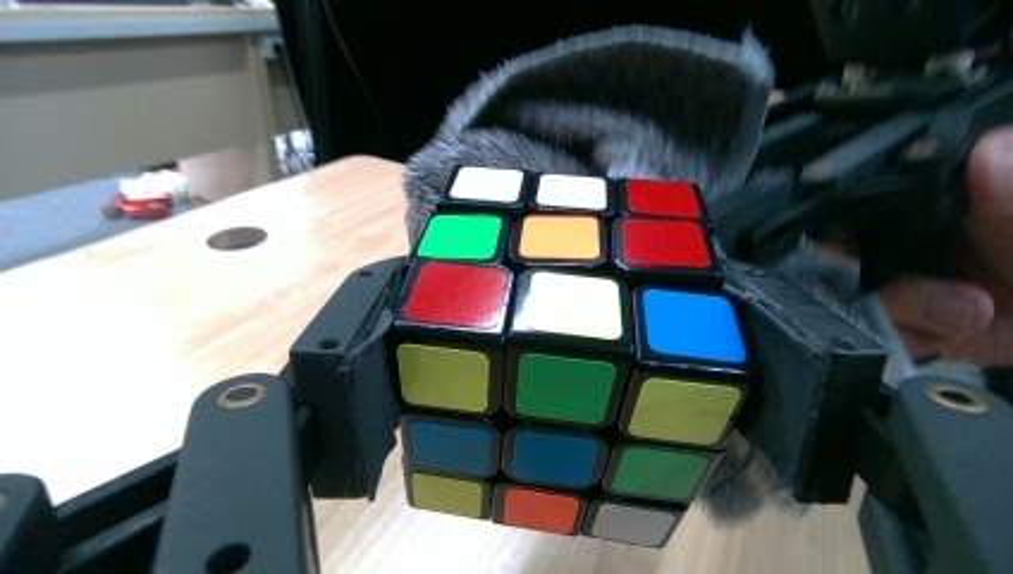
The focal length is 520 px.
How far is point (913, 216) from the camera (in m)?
0.133
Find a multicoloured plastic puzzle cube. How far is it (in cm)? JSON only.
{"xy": [572, 350], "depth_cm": 7.9}
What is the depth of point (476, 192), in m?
0.106
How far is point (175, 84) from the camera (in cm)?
151.6
